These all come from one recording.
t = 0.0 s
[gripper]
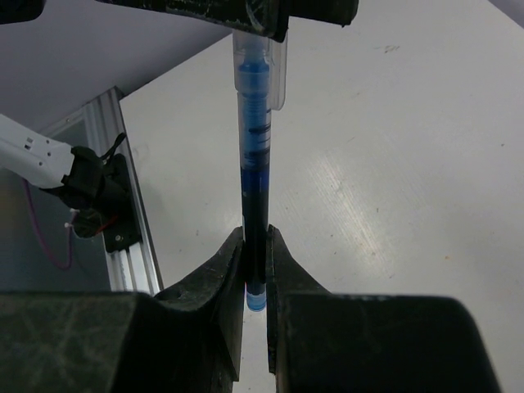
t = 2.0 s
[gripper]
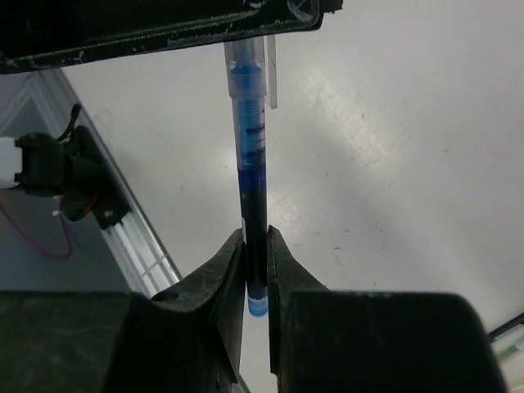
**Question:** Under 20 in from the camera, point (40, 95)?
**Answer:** no

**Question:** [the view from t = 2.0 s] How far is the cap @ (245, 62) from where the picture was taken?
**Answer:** About 3.3 in.

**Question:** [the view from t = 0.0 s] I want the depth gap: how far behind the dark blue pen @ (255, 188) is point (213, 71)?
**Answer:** 22.3 in behind.

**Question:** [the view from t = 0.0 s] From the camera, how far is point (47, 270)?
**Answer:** Its depth is about 24.1 in.

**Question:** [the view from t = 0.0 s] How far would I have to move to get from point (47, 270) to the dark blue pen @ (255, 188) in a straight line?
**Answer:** Straight line: 26.5 in.

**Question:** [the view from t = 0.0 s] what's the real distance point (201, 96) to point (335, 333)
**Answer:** Just about 26.6 in.

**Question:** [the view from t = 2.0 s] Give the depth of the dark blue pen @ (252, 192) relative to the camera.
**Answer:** Maybe 4.2 in.

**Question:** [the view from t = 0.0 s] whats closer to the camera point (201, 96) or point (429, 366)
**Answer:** Point (429, 366), by the look of it.

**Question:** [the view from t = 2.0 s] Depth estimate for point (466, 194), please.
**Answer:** Point (466, 194) sits about 14.4 in away.

